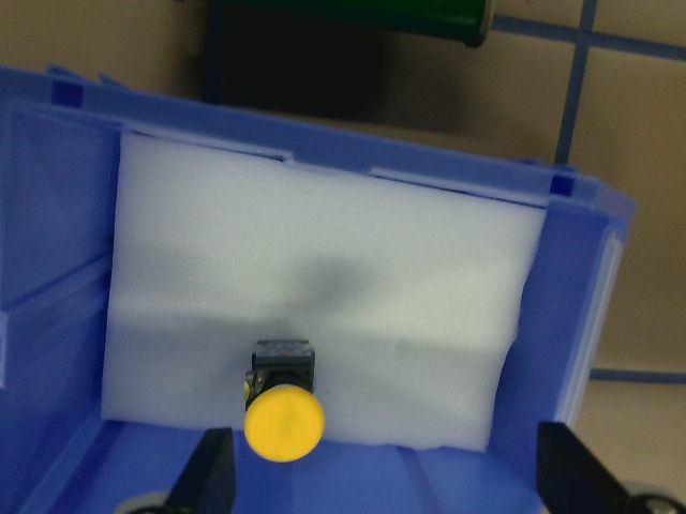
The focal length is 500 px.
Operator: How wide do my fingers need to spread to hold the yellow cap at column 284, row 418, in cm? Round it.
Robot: Somewhere near 4 cm.
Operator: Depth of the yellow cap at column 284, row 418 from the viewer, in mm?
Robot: Roughly 239 mm from the viewpoint.
